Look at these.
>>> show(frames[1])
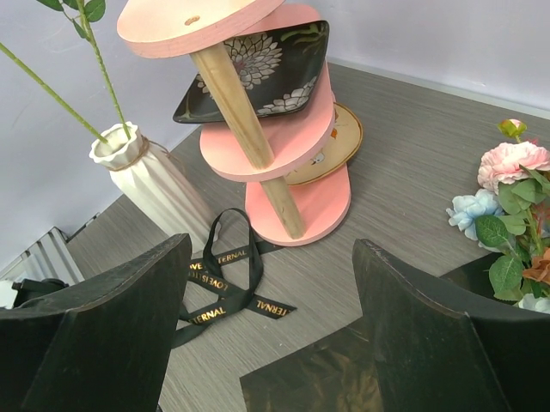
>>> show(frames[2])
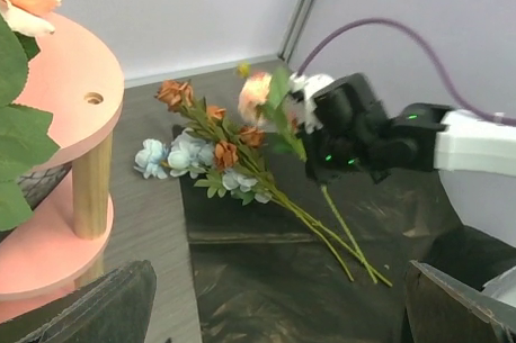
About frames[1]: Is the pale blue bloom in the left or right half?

right

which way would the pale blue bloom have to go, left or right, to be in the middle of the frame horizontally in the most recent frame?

right

